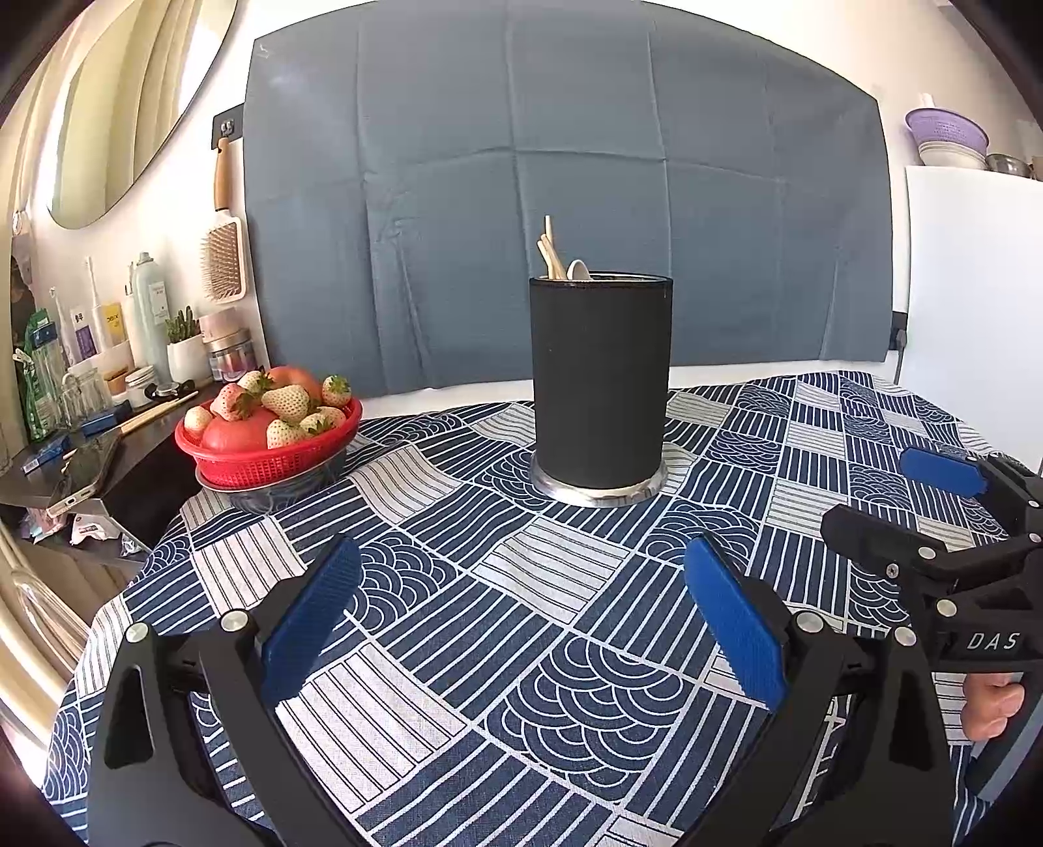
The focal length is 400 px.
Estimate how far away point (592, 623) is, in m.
0.194
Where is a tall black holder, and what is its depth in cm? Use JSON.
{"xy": [600, 380], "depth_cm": 26.2}
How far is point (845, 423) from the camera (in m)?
0.384
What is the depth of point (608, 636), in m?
0.185
